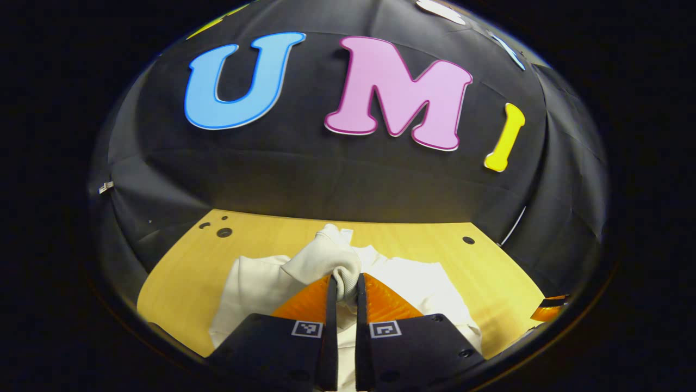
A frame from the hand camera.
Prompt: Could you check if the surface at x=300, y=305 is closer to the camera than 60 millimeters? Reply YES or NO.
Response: NO

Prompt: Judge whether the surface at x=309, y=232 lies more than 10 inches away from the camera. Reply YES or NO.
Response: YES

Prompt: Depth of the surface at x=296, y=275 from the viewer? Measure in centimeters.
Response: About 14.8 centimeters from the camera.

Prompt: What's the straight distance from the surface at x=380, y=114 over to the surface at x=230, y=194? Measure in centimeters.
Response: Best guess: 50.2 centimeters.

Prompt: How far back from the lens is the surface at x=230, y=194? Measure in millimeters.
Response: 459 millimeters.

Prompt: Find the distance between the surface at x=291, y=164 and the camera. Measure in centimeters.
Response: It's roughly 42.3 centimeters from the lens.

